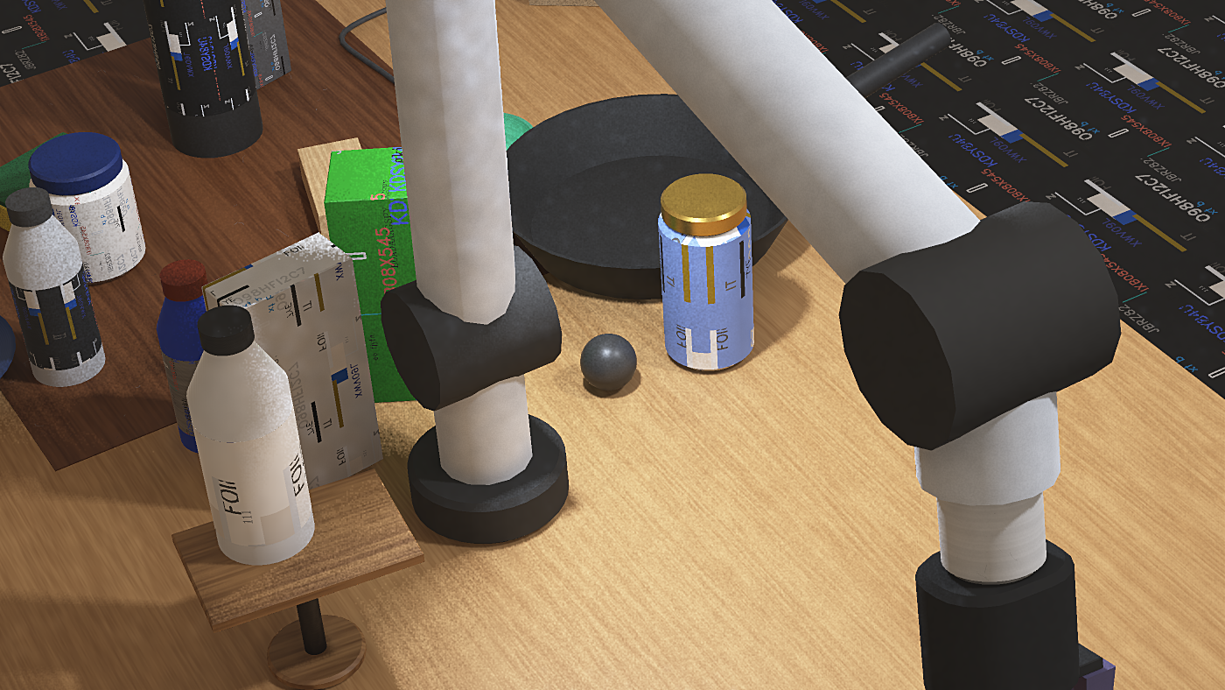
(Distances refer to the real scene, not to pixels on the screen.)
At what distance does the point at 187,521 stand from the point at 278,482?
0.759 ft

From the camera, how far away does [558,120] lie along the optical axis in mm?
1830

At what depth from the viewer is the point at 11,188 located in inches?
71.58

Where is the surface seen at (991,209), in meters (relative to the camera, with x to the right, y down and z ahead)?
(0.513, -0.183, 3.131)

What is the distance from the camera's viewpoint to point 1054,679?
101.5 cm

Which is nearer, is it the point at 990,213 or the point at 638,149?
the point at 638,149

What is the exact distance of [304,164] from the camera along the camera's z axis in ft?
5.996

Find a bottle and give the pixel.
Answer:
[248,443]

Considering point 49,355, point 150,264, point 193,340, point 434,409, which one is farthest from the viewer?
point 150,264

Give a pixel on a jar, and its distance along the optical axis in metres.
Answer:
[706, 271], 1.576 metres

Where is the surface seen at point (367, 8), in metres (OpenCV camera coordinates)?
(-0.220, -0.303, 2.083)

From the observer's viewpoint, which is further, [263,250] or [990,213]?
[990,213]

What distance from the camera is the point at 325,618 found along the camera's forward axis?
1446mm

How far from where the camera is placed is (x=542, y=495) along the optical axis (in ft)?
4.905

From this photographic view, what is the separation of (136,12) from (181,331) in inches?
90.12

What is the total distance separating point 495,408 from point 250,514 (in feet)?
0.636

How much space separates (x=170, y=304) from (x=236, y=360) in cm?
26.1

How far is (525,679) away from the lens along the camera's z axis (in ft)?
4.610

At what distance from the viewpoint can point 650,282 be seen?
168.0 cm
